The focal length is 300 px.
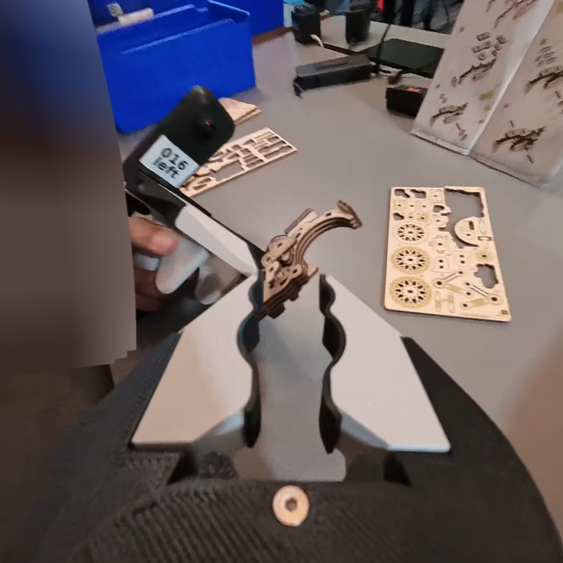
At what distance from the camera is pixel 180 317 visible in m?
0.269

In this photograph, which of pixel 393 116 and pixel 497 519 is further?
pixel 393 116

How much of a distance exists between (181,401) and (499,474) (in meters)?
0.070

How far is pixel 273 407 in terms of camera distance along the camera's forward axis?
0.666 feet

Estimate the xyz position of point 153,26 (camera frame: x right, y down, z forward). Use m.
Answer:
(-0.250, -0.498, 0.632)

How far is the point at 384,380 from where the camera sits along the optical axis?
0.075 m

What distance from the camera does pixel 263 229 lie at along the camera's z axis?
329mm

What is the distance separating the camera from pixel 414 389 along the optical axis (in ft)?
0.236

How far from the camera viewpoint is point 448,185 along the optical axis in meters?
0.323

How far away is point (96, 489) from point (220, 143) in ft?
0.890

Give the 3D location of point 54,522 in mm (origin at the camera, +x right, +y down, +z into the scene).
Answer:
(-39, 42, 50)

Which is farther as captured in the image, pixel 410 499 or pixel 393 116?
pixel 393 116

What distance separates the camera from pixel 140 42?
2.107ft

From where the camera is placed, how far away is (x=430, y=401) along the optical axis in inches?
2.71

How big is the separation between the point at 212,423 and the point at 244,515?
0.022 metres

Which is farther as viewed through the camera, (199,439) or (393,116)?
(393,116)

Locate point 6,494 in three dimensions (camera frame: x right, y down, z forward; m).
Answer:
(-0.165, 0.129, 0.176)

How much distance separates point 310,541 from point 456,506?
28 millimetres

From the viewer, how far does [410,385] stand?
0.073m

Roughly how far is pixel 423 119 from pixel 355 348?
40.5cm

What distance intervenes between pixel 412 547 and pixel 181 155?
0.290m
